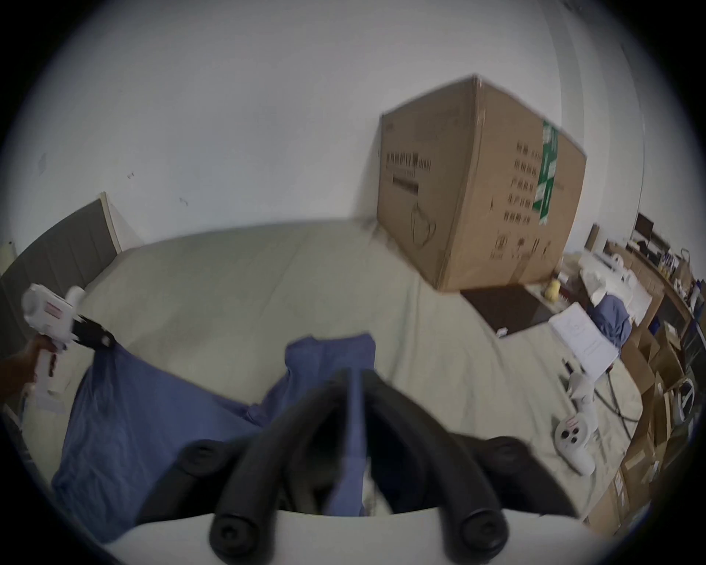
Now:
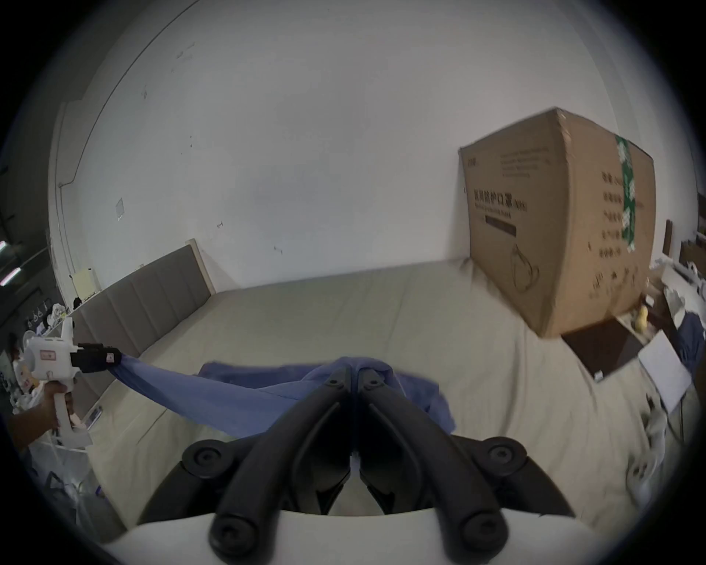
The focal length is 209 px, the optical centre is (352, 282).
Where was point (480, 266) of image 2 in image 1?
[384, 225]
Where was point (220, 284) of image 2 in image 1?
[125, 241]
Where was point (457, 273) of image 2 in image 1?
[359, 230]
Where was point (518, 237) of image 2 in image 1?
[419, 194]
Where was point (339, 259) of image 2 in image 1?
[243, 212]
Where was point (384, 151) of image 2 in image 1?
[304, 106]
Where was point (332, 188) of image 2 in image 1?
[244, 138]
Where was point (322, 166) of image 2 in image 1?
[239, 115]
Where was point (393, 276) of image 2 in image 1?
[294, 230]
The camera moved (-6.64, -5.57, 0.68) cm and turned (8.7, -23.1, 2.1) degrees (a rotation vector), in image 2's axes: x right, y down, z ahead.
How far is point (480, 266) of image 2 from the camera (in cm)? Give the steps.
Same point in image 1: (384, 225)
Lens distortion: too large to triangulate
Depth by eye ≈ 75.8 cm
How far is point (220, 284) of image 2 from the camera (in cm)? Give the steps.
Same point in image 1: (125, 241)
Lens distortion: too large to triangulate
Depth by eye ≈ 117.8 cm
